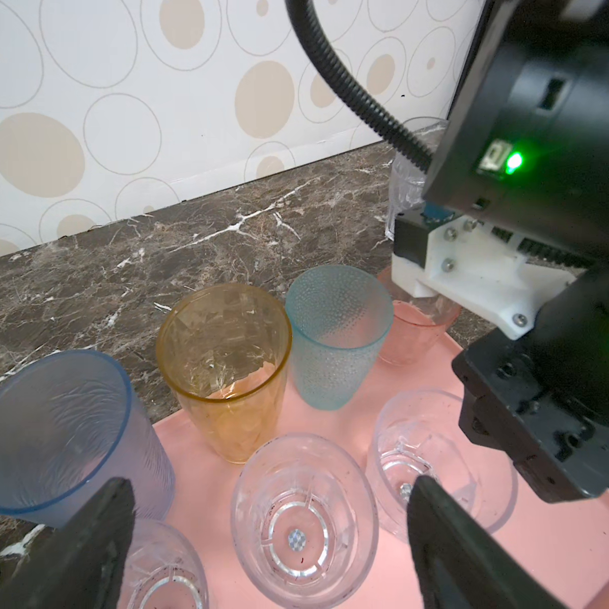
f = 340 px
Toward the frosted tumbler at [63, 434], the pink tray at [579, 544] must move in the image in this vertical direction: up.
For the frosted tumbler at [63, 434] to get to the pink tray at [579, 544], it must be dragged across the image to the right.
